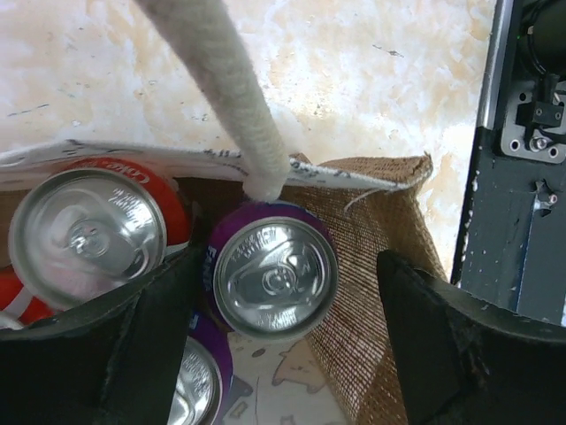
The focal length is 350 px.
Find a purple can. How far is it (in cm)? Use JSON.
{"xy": [270, 272], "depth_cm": 12.9}
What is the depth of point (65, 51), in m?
0.22
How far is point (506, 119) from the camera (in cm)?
28.6
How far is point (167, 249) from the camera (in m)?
0.14
